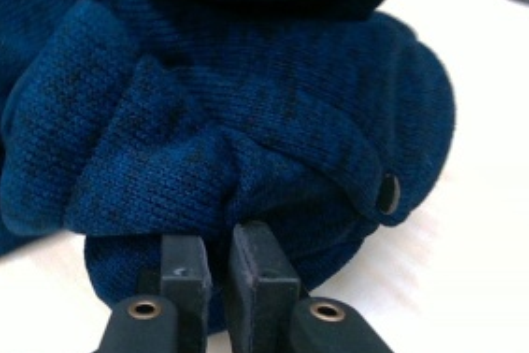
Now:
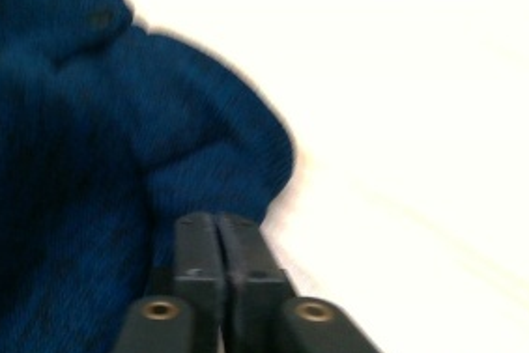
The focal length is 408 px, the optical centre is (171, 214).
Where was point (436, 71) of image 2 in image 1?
[525, 115]
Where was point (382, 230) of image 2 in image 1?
[500, 219]
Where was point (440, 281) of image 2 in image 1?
out of view
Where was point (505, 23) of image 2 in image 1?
out of view
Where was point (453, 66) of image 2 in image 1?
out of view
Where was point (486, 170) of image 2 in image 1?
out of view
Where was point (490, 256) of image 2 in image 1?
out of view
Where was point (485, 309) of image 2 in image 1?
out of view
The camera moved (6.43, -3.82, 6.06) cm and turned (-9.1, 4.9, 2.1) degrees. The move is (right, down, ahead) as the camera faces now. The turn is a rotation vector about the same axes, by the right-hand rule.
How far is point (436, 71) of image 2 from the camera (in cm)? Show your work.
In image 1: (525, 115)
Lens distortion: small
Corrected for the turn = (525, 115) rotated by (9.1, -4.9, -2.1) degrees = (480, 40)
Disparity in x = 480 - 436 = 44 px
Pixels from centre = 480 - 171 = 309 px
Depth = (focal length * move right - pixels from centre * move ahead) / disparity = (408 * 6.43 - 309 * 6.06) / 44 = (2623.44 - 1872.54) / 44 = 750.9 / 44 = 17.1 cm
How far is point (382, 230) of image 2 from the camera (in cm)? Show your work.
In image 1: (500, 219)
Lens distortion: small
Corrected for the turn = (500, 219) rotated by (9.1, -4.9, -2.1) degrees = (448, 145)
Disparity in y = 145 - 230 = -85 px
Pixels from centre = 145 - 214 = -69 px
Depth = (focal length * move down - pixels from centre * move ahead) / disparity = (408 * (-3.82) - (-69) * 6.06) / (-85) = (-1558.56 - (-418.14)) / (-85) = -1140.42 / (-85) = 13.4 cm
